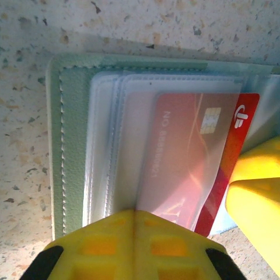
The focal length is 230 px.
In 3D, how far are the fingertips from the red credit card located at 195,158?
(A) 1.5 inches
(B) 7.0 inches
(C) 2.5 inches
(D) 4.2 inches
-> (A) 1.5 inches
